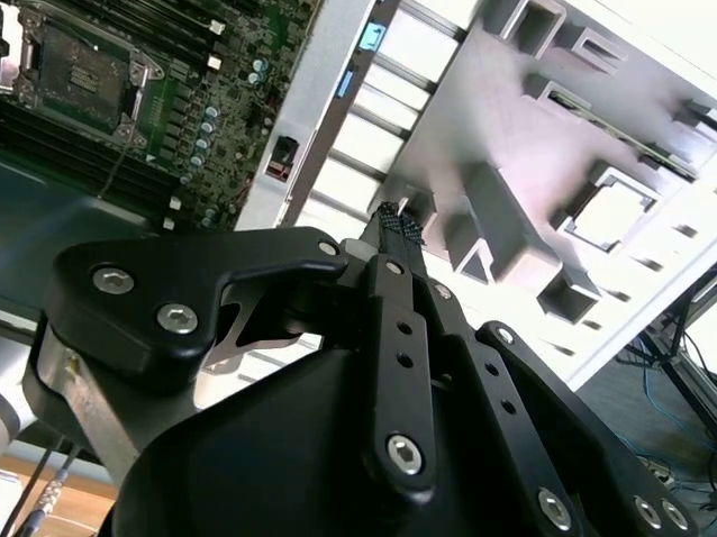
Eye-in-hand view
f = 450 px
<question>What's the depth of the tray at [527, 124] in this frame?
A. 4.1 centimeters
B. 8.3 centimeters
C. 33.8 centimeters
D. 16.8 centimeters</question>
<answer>C</answer>
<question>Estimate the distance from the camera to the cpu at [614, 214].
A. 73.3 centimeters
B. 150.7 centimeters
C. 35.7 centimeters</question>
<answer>C</answer>
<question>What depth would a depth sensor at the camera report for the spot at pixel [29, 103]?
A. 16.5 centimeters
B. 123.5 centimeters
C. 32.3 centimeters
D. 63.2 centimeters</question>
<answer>C</answer>
